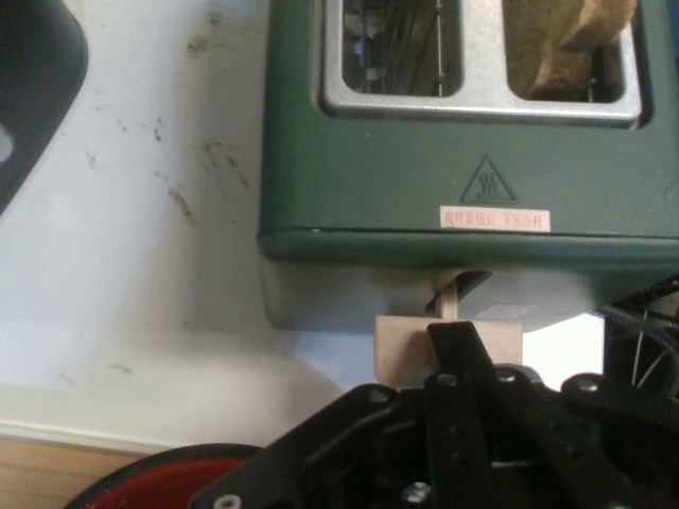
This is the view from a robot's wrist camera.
I want to know how far point x=656, y=242 is from the camera.
1: 178 millimetres
2: 111 millimetres
=> 1
How far does point x=323, y=103 sit from point x=433, y=125?
1: 32 millimetres
2: 21 millimetres
=> 1
How far is point x=500, y=197 from me, looking through this camera?
1: 175 millimetres
2: 279 millimetres
3: 444 millimetres
=> 1
Give the depth of point x=641, y=140 relative to the camera.
1: 184 millimetres
2: 306 millimetres
3: 111 millimetres
=> 1
